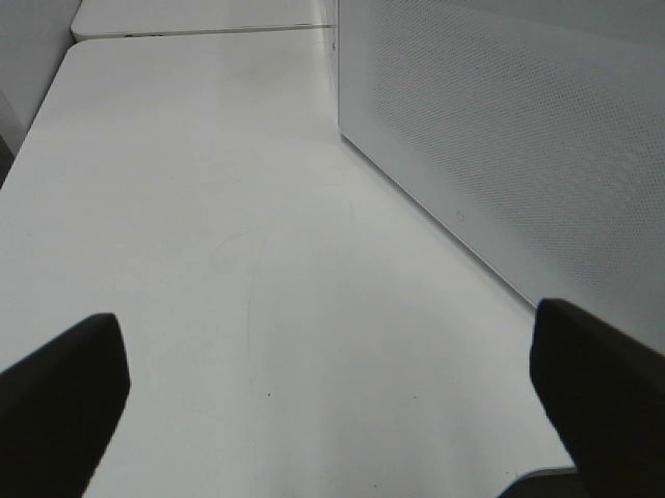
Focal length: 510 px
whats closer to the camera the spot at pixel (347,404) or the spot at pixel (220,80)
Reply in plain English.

Closer: the spot at pixel (347,404)

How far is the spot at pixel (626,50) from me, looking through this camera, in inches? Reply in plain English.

Estimated at 10.1in.

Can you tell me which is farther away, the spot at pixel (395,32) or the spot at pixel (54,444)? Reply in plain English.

The spot at pixel (395,32) lies farther out.

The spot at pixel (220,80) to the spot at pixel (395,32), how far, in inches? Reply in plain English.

Approximately 11.2in.

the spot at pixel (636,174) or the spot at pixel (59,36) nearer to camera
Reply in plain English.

The spot at pixel (636,174) is closest.

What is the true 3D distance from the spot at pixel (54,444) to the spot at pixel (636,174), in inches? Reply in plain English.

approx 11.5in

